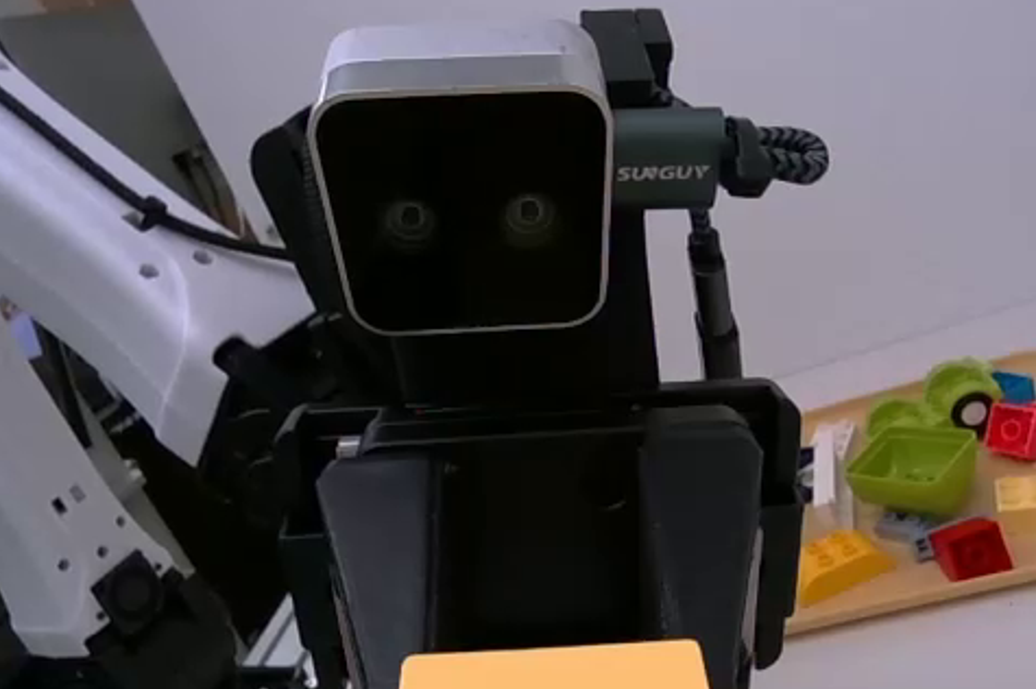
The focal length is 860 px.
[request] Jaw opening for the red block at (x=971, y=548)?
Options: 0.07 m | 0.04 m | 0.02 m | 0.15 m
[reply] 0.04 m
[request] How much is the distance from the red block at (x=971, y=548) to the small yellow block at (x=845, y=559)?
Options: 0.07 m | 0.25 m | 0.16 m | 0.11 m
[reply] 0.07 m
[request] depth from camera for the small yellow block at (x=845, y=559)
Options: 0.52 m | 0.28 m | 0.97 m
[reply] 0.52 m
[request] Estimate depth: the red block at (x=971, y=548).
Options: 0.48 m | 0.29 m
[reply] 0.48 m
